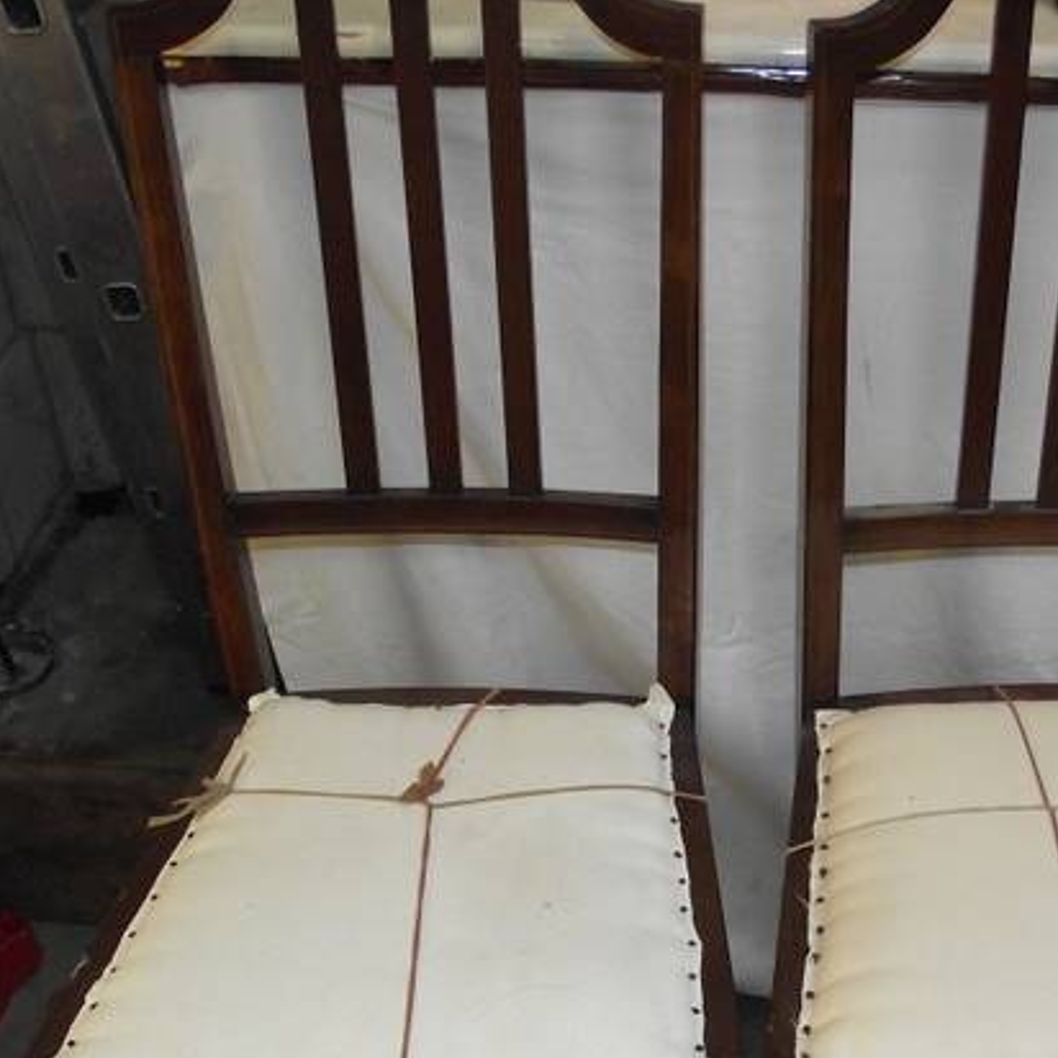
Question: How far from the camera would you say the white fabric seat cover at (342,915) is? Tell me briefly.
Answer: Its depth is about 1.21 metres.

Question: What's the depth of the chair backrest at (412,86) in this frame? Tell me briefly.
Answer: About 1.21 metres.

